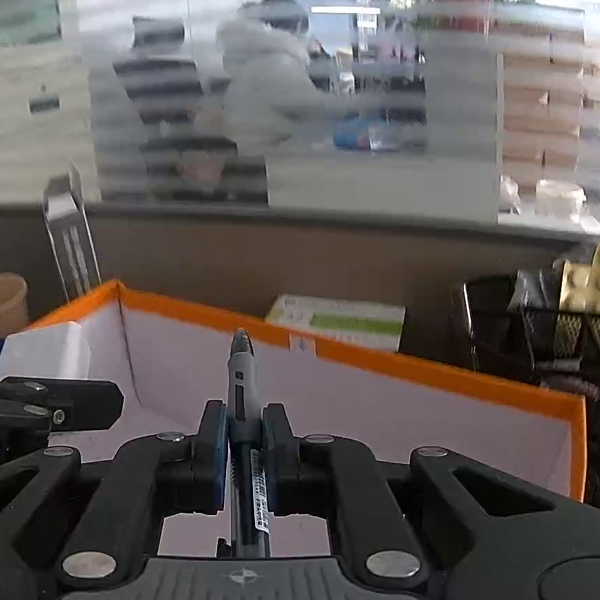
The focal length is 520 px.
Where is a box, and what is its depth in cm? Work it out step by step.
Position in the image: (363, 323)
Edge pixels: (271, 309), (401, 330)
Size in the image = √((401 − 271)² + (330 − 309)²) = 132 px
Actual size ≈ 9.0 cm
Depth = focal length × actual size ÷ size in the image = 520 × 9.0 ÷ 132 = 35.5 cm
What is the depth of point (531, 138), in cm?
27.2
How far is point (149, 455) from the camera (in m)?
0.086
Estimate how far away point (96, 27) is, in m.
0.344
